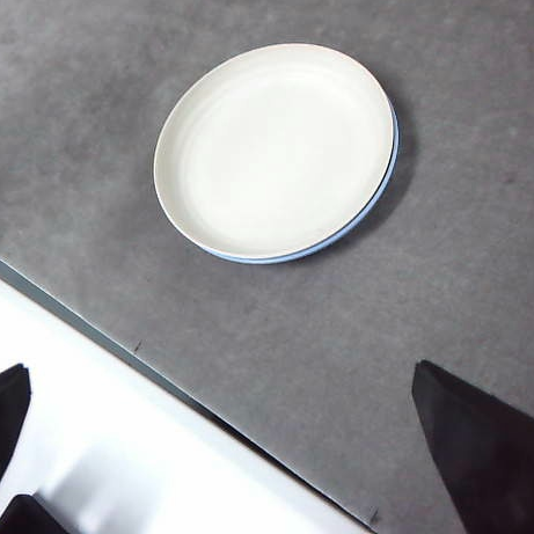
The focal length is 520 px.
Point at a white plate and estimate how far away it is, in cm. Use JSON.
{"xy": [277, 148], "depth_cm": 45.5}
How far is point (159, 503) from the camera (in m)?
0.381
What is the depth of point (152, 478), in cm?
39.0
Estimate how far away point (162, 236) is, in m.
0.480
